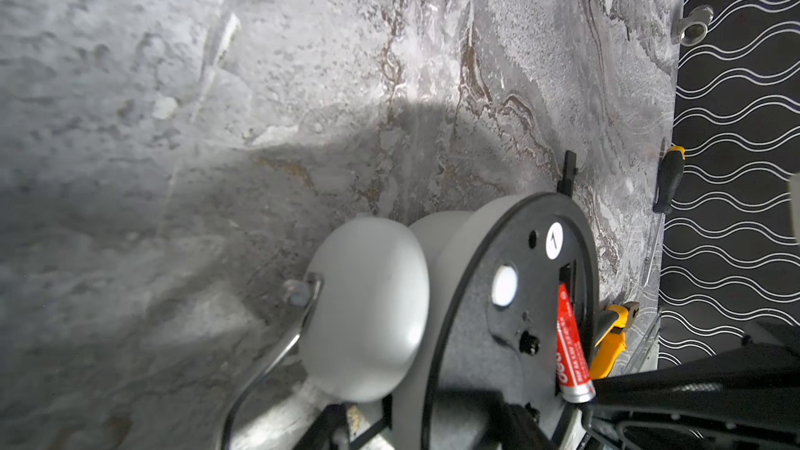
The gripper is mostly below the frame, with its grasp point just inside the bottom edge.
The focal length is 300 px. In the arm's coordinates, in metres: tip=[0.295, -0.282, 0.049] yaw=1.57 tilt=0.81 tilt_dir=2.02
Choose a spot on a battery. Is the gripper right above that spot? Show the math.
Battery: pixel (572, 367)
Where the gripper would land: (426, 423)
Offset right in the image ≈ 0.071 m
Offset up in the image ≈ -0.002 m
Image right, in the arm's axes = (cos(yaw), sin(yaw)) = (cos(1.57), sin(1.57)) = (0.001, 1.000)
Image up, in the arm's axes = (-sin(yaw), cos(yaw)) = (-1.000, 0.001)
Move = offset right * image right + offset up * image up = 0.071 * (0.001, 1.000) + (-0.002) * (-1.000, 0.001) = (0.002, 0.071) m
Goal = tip + move = (0.295, -0.282) + (0.002, 0.071) = (0.297, -0.211) m
Length of the move = sqrt(0.002^2 + 0.071^2) = 0.071 m
Lined up (within 0.02 m)? 0.071 >= 0.02, so no
